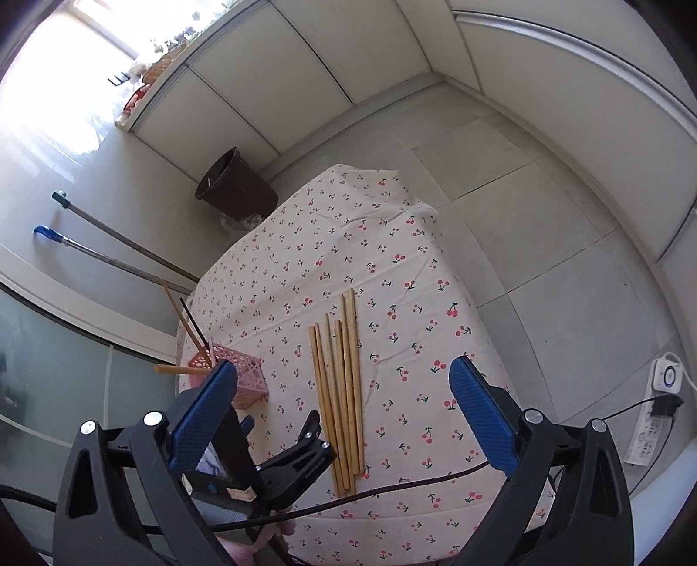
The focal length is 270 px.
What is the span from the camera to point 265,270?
0.49m

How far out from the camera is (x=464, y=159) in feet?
2.26

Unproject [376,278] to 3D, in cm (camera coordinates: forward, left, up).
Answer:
(36.3, -4.4, 1.2)

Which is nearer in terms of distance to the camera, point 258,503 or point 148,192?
point 258,503

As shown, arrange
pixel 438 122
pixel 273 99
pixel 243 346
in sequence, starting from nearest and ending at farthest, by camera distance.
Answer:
pixel 243 346, pixel 438 122, pixel 273 99

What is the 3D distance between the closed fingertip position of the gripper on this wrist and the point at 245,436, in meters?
0.13

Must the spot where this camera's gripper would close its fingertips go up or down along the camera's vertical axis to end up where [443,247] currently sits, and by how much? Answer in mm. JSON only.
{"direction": "up", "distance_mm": 95}

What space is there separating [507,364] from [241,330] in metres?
0.52

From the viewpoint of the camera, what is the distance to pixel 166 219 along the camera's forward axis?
0.88 meters

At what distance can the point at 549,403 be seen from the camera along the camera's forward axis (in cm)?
36.2

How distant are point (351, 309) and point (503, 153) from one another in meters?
0.68

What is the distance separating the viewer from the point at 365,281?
372 mm

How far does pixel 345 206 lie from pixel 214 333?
371 millimetres

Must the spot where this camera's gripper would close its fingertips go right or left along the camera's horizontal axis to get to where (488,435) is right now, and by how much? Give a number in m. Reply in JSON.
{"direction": "right", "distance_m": 0.049}

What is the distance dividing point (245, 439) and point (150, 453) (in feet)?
0.51

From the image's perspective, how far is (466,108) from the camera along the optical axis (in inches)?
30.25

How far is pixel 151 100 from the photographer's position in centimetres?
69.1

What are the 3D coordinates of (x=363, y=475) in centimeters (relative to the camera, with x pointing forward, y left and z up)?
(25.9, -2.3, -22.0)

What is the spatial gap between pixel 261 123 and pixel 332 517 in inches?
50.19

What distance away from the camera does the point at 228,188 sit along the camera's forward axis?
907 millimetres

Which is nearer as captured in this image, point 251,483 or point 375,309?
point 251,483

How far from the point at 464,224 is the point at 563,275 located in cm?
27.9

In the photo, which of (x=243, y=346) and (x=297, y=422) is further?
(x=243, y=346)

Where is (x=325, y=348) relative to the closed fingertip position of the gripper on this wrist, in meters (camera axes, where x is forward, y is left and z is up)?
(0.233, 0.026, -0.046)

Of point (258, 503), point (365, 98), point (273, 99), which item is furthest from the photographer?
point (365, 98)

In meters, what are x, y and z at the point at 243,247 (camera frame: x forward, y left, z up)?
(0.573, 0.227, 0.091)

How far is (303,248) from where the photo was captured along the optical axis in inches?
18.01
